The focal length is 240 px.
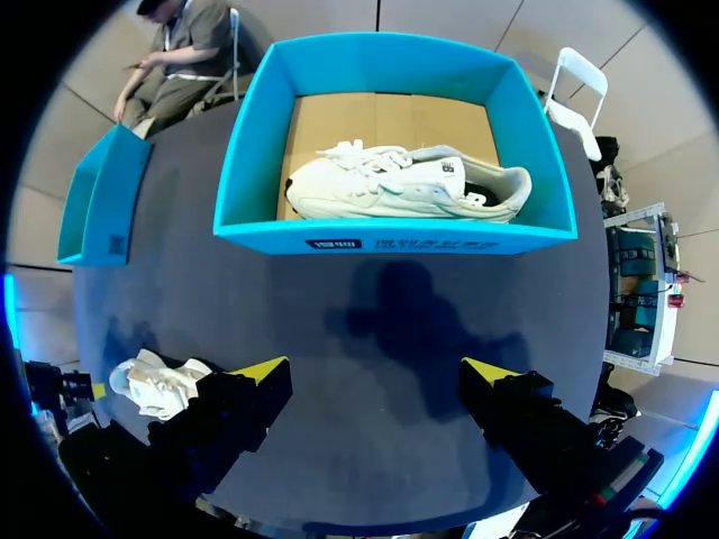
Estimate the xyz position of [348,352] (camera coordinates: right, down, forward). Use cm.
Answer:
(-3.6, 10.5, 31.3)

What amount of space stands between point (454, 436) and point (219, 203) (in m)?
0.451

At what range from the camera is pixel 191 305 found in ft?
1.008

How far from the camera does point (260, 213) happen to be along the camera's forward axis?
0.850ft

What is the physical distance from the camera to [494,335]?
0.320 meters

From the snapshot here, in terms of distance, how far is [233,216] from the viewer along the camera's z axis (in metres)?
0.197

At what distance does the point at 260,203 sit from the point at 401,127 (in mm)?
247

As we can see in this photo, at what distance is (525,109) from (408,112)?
19.3cm

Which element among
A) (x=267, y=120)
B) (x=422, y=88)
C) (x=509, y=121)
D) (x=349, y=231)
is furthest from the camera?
(x=422, y=88)

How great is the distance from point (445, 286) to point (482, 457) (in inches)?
13.30

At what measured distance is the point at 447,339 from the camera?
0.318 metres

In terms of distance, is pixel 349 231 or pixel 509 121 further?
pixel 509 121

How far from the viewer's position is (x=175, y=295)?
1.006 ft

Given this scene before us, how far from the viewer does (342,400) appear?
309mm

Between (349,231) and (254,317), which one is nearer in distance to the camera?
(349,231)

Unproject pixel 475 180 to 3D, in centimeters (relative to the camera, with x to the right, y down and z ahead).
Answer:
(13.0, -12.5, 27.0)

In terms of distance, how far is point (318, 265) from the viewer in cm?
31.7
